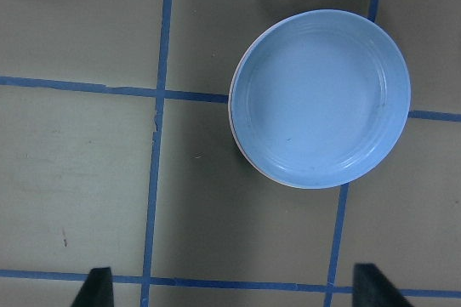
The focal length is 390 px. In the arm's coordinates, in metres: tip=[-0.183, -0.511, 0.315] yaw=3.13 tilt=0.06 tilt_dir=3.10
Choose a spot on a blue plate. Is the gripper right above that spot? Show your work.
Blue plate: pixel (321, 89)
Spot straight below the gripper: (194, 149)
Error right in the image ≈ 0.156 m
Error up in the image ≈ 0.071 m
Image right, in the arm's axes = (cos(yaw), sin(yaw)) = (cos(3.13), sin(3.13)) = (-1.000, 0.012)
Image up, in the arm's axes = (-sin(yaw), cos(yaw)) = (-0.012, -1.000)
Move = error right · image right + error up · image up = 0.156 · (-1.000, 0.012) + 0.071 · (-0.012, -1.000) = (-0.157, -0.069) m
Goal = tip + move = (-0.183, -0.511) + (-0.157, -0.069) = (-0.340, -0.580) m
Distance to move = √((-0.157)² + (-0.069)²) = 0.171 m
Lined up (within 0.02 m)? 0.171 ≥ 0.02, so no
